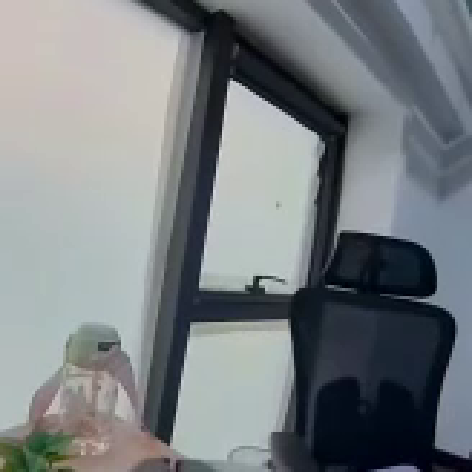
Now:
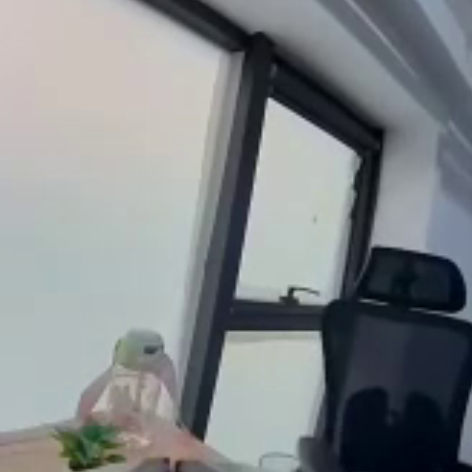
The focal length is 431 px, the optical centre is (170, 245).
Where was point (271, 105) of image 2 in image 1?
[234, 86]
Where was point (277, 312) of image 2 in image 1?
[243, 302]
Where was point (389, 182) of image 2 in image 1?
[355, 167]
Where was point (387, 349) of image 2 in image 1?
[357, 337]
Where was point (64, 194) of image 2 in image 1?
[14, 180]
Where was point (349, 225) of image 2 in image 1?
[315, 211]
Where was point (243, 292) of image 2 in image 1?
[207, 282]
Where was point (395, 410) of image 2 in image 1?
[368, 399]
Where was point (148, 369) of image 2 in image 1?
[102, 368]
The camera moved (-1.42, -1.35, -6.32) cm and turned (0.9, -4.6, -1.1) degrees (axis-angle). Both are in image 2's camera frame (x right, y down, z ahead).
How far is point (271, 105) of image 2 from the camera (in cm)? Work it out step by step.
In image 1: (234, 86)
Lens distortion: too large to triangulate
Estimated depth ~ 144.9 cm
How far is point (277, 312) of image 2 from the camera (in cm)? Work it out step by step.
In image 1: (243, 302)
Lens distortion: small
Without the rotation = (243, 302) rotated by (-0.9, 4.6, 1.1) degrees = (278, 312)
Disparity in x = 278 - 277 = 1 px, too small to triangulate
Estimated depth ~ 156.0 cm
